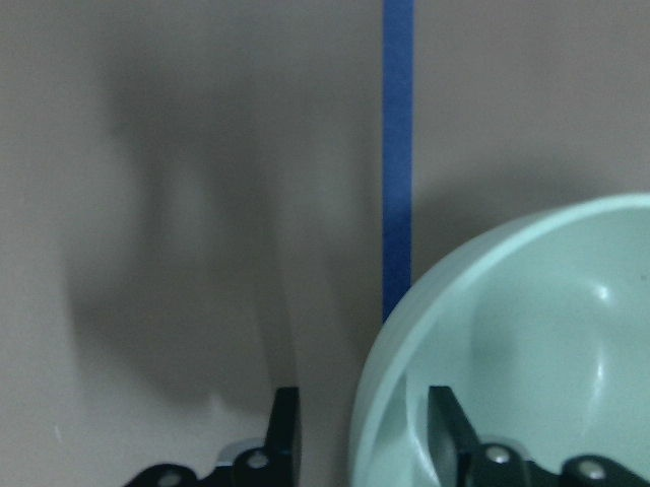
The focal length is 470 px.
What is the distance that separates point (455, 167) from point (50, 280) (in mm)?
132

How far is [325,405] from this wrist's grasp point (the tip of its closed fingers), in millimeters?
14

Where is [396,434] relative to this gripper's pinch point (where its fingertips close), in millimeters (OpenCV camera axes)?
(10, 5, -5)

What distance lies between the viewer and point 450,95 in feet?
0.506

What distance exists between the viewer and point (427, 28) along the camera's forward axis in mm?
150

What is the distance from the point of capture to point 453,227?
16.1 centimetres

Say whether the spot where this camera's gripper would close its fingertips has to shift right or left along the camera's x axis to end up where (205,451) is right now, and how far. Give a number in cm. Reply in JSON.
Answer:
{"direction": "left", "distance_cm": 5.3}

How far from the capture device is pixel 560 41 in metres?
0.158

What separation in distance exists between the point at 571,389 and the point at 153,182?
157mm

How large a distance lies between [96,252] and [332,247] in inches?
2.83

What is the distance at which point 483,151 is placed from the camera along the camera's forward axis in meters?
0.159

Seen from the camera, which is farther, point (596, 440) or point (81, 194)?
point (596, 440)

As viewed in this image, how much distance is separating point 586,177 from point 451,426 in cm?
10.5

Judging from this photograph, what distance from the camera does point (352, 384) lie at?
0.162 m

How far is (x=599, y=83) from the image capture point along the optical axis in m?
0.164

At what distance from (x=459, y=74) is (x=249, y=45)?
6.8 cm

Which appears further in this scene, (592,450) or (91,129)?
(592,450)

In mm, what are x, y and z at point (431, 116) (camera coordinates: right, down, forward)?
(34, -42, 154)

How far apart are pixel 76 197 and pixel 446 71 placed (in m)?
0.121

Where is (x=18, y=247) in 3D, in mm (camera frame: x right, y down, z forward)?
(-90, 0, 137)

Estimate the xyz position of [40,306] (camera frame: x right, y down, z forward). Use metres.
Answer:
(-0.086, 0.018, 0.140)

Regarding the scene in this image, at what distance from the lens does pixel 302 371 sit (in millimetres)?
158

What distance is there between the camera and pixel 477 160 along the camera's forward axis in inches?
6.27

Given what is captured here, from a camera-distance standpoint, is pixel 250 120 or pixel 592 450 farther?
pixel 592 450
